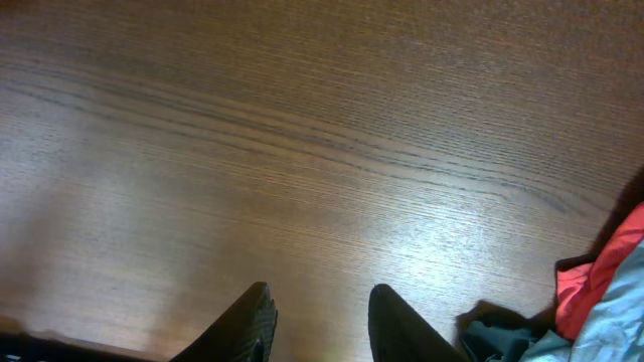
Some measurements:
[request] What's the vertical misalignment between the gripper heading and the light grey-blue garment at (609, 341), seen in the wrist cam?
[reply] 157 mm down
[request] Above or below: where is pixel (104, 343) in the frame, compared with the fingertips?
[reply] below
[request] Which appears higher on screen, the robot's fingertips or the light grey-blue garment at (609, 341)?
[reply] the robot's fingertips
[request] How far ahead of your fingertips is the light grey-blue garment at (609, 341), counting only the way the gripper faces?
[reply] 116 mm
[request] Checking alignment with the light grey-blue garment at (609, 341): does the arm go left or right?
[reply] right
